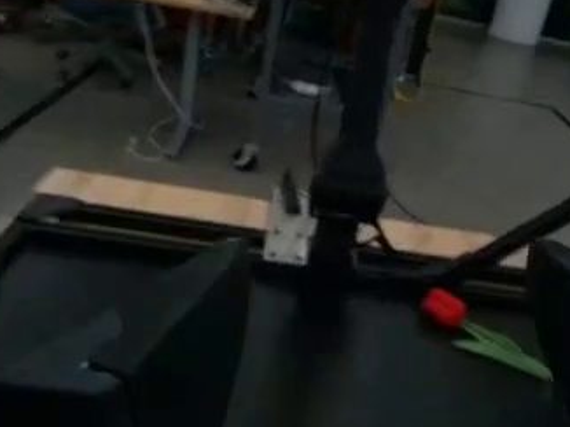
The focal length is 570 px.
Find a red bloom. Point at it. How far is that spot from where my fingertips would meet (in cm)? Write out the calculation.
Where the fingertips would meet: at (395, 268), depth ≈ 11.0 cm
Red bloom: at (441, 305), depth ≈ 65.4 cm
Ahead = object depth − fingertip depth = 65.4 − 11.0 = 54.4 cm
Right of the fingertips ≈ 10.4 cm
Down from the fingertips ≈ 13.8 cm
Straight-line distance = √(ahead² + right² + down²) = √(54.4² + 10.4² + 13.8²) = 57.1 cm
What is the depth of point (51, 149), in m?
2.652
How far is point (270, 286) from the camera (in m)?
0.667
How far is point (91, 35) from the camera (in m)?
3.894
